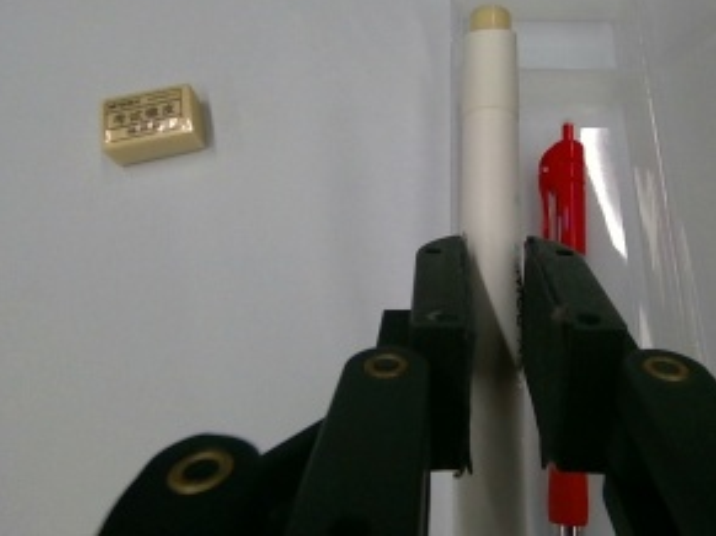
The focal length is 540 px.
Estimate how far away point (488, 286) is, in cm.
9.5
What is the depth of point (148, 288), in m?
0.184
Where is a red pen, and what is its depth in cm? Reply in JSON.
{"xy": [562, 193], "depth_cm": 18.6}
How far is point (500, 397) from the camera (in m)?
0.090
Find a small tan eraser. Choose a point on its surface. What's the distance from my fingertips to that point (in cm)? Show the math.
Where the fingertips would meet: pixel (481, 271), depth ≈ 11.2 cm
Small tan eraser: pixel (153, 124), depth ≈ 19.1 cm
Forward = object depth - fingertip depth = 19.1 - 11.2 = 7.9 cm
Right of the fingertips ≈ -11.1 cm
Down from the fingertips ≈ -4.8 cm
Straight-line distance = √(forward² + right² + down²) = √(7.9² + (-11.1)² + (-4.8)²) = 14.4 cm
